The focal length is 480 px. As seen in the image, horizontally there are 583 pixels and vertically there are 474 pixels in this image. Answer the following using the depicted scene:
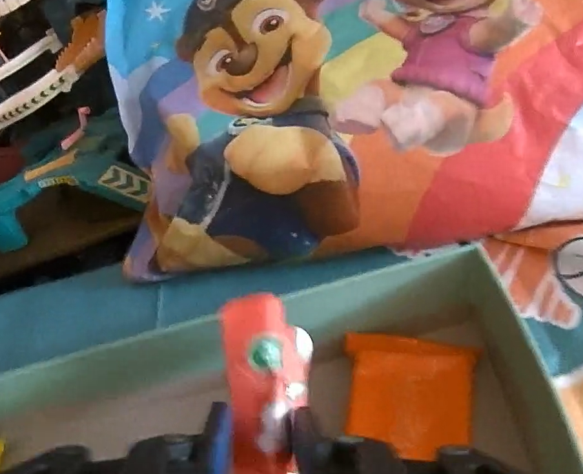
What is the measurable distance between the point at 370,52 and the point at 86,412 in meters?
0.279

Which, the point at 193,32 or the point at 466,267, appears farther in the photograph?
the point at 193,32

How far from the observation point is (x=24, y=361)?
322mm

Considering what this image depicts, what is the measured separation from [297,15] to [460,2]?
106 millimetres

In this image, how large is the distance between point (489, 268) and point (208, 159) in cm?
16.6

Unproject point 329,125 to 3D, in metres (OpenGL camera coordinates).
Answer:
(0.021, 0.062, -0.262)

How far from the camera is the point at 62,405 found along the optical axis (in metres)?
0.259

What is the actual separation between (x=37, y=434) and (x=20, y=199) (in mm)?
225

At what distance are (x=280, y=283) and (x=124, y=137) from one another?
0.215 metres

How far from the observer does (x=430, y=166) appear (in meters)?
0.253

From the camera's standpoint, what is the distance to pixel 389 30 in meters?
0.273

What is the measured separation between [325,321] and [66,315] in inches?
8.80

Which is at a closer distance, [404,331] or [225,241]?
[404,331]

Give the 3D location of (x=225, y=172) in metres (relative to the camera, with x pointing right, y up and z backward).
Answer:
(-0.038, 0.038, -0.275)

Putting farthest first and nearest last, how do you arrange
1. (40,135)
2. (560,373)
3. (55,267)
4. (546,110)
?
(40,135) → (55,267) → (546,110) → (560,373)

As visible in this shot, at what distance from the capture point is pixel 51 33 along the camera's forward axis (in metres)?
0.500

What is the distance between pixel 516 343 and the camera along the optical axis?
0.190 m

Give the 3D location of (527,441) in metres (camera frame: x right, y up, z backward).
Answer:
(0.111, -0.090, -0.188)

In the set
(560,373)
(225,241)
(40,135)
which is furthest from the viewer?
(40,135)

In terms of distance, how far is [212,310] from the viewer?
310 mm

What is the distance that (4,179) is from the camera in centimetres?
47.9

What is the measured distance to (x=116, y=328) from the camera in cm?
32.3
